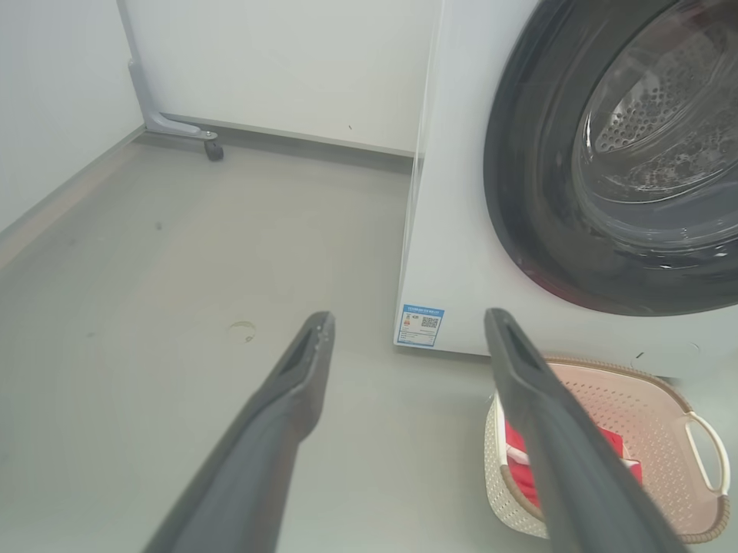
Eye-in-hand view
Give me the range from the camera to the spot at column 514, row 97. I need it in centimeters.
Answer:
Roughly 32.6 cm.
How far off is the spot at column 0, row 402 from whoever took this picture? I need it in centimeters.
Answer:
61.7 cm.
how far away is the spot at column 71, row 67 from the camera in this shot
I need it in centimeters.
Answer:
Depth: 89.1 cm.
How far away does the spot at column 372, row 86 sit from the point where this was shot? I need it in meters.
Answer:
1.006 m or so.
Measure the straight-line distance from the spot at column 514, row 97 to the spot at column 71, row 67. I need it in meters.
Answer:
My estimate is 1.004 m.
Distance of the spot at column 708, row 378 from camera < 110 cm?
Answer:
Yes.
